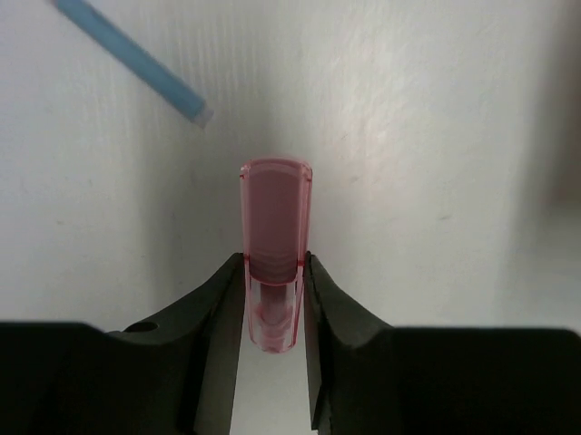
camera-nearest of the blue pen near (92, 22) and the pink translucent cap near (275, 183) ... pink translucent cap
